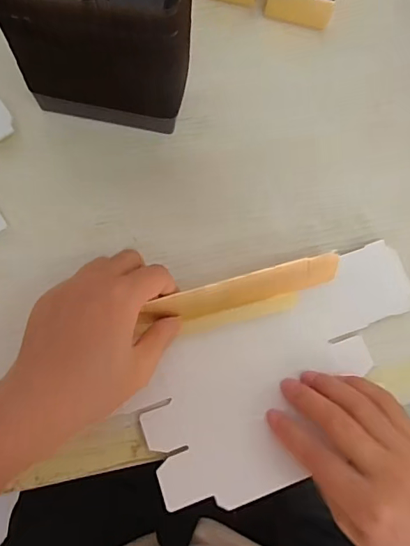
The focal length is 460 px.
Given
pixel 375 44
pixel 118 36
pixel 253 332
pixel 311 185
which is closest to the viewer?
pixel 118 36

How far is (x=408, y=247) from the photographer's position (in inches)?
13.31

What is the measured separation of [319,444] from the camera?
0.911 ft

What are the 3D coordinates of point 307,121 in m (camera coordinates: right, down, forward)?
(0.084, -0.125, 0.372)

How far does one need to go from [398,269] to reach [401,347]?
2.12 inches

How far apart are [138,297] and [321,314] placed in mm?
132

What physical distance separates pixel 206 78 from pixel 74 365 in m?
0.25

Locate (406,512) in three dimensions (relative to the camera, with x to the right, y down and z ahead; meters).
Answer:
(0.107, 0.127, 0.262)

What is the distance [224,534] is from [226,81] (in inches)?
15.18

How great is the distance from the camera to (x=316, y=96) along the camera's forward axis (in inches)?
15.00

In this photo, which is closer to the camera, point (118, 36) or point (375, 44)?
point (118, 36)

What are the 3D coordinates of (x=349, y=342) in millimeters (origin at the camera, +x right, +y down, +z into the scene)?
(98, 47, 322)

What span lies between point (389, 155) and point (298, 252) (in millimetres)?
121

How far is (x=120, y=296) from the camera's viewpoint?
0.25 m

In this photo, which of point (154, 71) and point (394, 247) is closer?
point (154, 71)

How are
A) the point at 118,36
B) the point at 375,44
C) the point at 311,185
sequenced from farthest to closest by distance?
the point at 375,44
the point at 311,185
the point at 118,36

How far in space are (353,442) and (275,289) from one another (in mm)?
99

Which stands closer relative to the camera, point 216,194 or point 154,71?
point 154,71

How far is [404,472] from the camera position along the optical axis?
26.3 centimetres

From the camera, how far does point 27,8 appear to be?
242mm

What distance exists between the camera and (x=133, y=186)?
340 mm

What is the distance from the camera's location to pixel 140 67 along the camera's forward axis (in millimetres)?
276

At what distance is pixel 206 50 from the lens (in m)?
0.37
